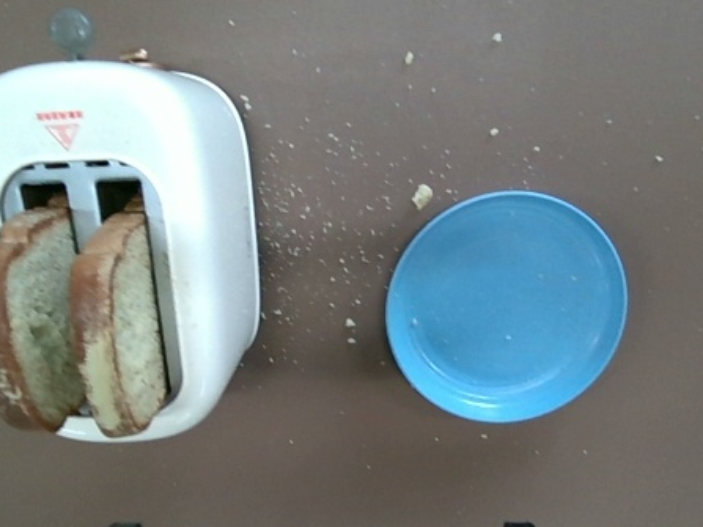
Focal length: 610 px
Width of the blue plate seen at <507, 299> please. 197 mm
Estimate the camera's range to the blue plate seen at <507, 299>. 512 mm
